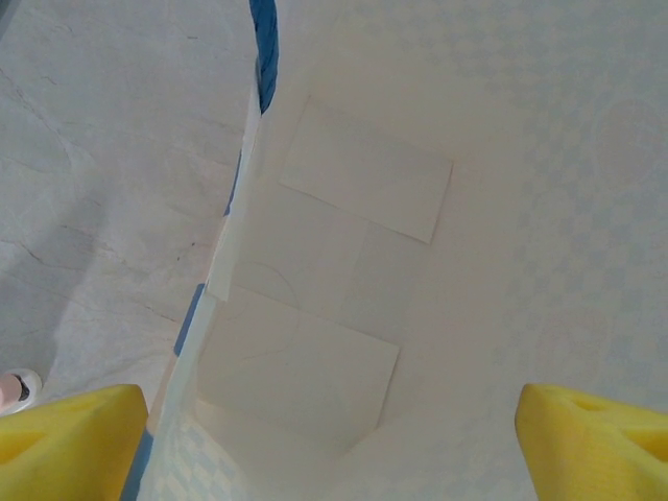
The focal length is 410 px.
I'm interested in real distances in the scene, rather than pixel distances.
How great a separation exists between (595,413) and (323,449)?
11.24 inches

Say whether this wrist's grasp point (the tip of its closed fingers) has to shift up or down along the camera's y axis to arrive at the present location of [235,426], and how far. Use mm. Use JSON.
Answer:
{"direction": "down", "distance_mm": 99}

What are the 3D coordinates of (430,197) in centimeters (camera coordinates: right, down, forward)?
(9.7, -5.1, 38.8)

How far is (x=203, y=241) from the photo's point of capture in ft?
1.090

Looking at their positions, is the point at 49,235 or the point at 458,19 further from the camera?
the point at 49,235

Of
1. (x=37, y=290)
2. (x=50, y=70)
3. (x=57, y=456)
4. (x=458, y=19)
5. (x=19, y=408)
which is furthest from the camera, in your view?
(x=50, y=70)

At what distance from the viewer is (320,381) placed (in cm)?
33.3

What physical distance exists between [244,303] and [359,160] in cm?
16.5

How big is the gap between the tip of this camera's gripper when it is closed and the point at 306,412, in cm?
25.2

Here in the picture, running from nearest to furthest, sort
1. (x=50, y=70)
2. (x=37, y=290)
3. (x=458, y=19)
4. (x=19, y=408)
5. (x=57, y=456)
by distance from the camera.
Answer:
(x=57, y=456), (x=458, y=19), (x=19, y=408), (x=37, y=290), (x=50, y=70)

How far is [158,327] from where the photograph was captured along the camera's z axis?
0.313 metres

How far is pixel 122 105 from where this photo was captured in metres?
0.337

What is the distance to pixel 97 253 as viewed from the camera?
0.312 meters

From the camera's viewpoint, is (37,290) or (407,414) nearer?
(37,290)

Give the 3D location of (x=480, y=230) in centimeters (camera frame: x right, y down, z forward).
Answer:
(14.4, -2.1, 38.6)

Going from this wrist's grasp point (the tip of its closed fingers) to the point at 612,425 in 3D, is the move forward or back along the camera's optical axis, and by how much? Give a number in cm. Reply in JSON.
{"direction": "back", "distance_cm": 2.4}

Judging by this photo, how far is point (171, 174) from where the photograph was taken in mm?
336

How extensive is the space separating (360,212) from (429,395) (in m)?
0.168

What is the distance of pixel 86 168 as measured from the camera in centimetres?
32.1

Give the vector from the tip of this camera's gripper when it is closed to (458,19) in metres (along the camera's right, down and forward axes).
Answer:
(0.074, -0.168, 0.139)

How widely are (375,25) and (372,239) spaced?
17.0 cm

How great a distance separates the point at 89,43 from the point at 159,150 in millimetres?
110

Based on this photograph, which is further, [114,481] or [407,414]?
[407,414]

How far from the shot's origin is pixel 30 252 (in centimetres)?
30.2

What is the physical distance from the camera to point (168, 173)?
335 mm

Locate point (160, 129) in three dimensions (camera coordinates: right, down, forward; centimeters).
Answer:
(-14.0, -10.2, 34.1)

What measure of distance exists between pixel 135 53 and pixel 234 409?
307mm
